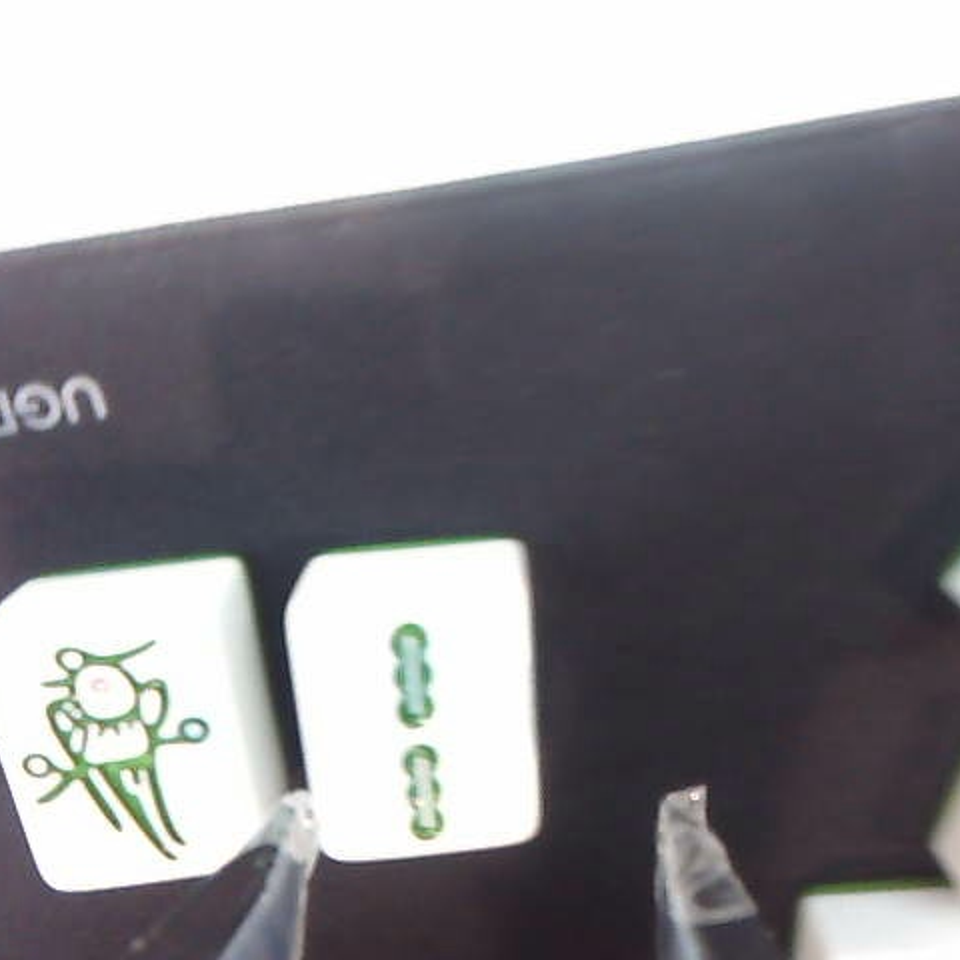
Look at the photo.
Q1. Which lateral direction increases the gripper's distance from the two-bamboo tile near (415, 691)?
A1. right

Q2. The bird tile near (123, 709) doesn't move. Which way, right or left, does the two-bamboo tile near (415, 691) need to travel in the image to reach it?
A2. left

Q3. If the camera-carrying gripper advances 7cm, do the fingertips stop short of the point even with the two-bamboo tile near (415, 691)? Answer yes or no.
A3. No

